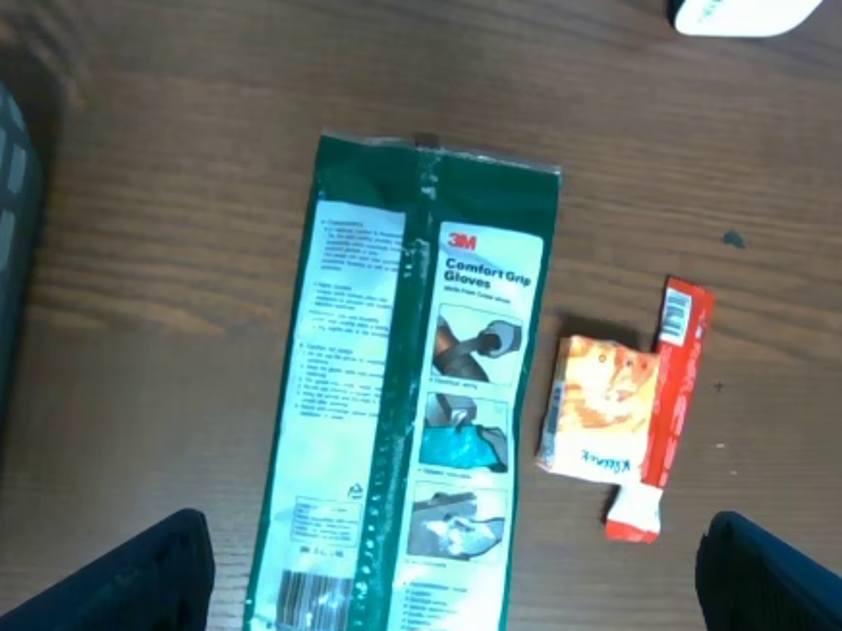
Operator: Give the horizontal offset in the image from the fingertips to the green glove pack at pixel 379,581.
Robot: Left: 3.6 cm.
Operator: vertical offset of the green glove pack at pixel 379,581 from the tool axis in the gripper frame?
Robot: Down: 18.9 cm.
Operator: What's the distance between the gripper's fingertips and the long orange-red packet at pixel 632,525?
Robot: ~29.1 cm.
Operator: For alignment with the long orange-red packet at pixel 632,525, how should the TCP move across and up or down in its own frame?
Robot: Right: 10.3 cm and down: 18.6 cm.
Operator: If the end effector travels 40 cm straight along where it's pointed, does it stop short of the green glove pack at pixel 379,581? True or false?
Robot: False.
